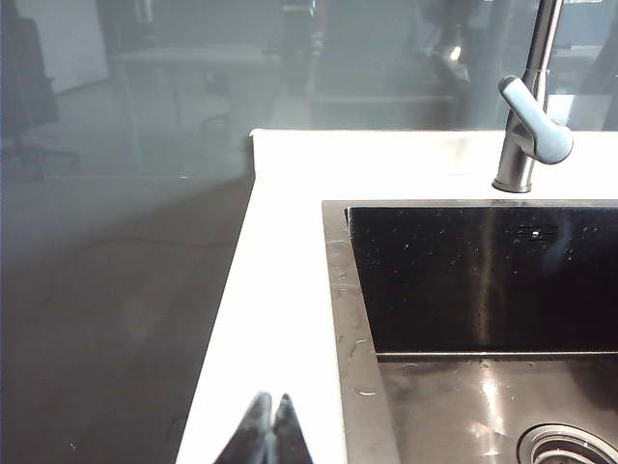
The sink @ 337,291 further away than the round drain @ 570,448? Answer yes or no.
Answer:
no
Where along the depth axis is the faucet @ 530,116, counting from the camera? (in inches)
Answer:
around 17.8 inches
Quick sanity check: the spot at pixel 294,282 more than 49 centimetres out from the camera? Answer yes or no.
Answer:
no
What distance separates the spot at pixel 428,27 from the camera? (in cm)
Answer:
around 55.2 centimetres
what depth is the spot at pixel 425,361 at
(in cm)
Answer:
around 56.0 centimetres
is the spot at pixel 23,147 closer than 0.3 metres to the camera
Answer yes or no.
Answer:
no
